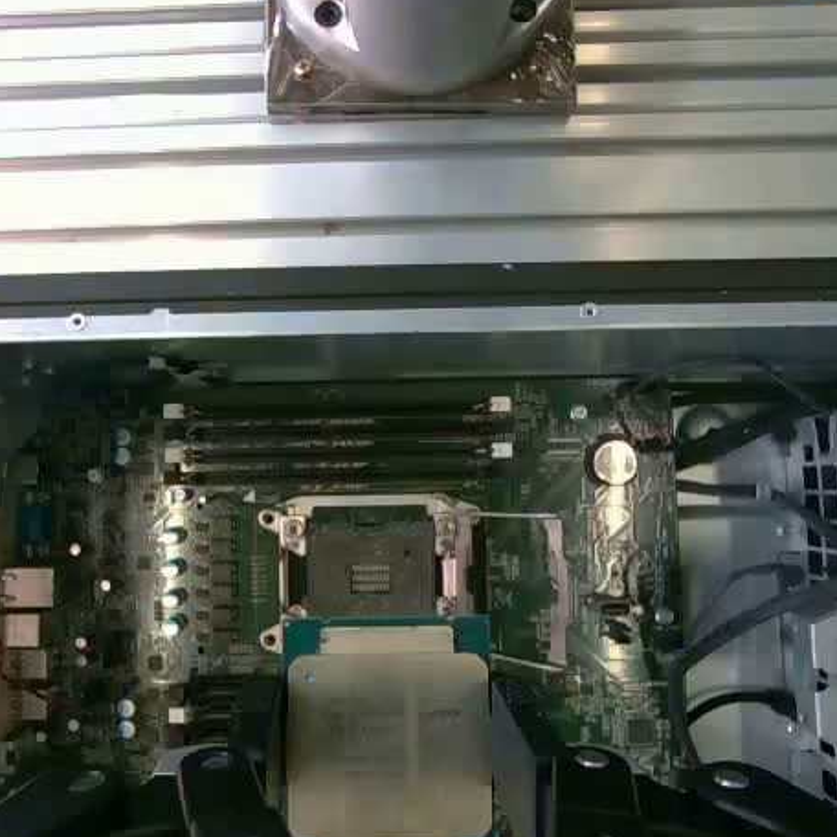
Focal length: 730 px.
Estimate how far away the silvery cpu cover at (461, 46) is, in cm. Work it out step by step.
Real span ~ 15.5 cm
Edge pixels: (268, 46), (573, 46)
Apparent span = 573 - 268 = 305 px
Depth = focal length * real span / apparent span = 730 * 15.5 / 305 = 37.1 cm
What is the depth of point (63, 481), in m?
0.343
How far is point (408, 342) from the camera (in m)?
0.266
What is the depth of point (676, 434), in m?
0.355
